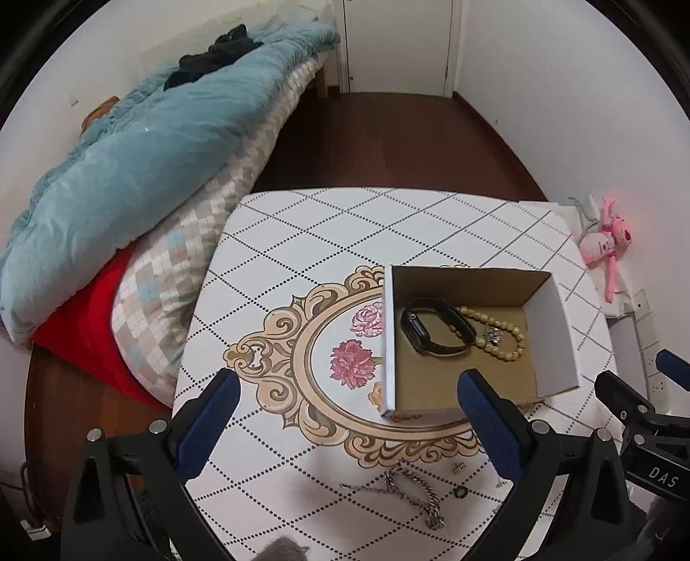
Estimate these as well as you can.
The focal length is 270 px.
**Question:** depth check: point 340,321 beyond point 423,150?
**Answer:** No

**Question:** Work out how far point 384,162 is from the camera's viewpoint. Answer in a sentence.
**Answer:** The distance between the lens and point 384,162 is 111.8 centimeters.

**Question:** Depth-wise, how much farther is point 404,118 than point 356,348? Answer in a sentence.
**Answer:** The depth offset of point 404,118 relative to point 356,348 is 112.5 centimeters.

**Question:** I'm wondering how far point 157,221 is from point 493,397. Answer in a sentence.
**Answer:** The direct distance between point 493,397 and point 157,221 works out to 42.4 centimeters.

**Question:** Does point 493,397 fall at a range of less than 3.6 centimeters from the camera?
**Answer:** No

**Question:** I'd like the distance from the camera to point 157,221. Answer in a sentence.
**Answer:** The distance between the lens and point 157,221 is 30.4 centimeters.

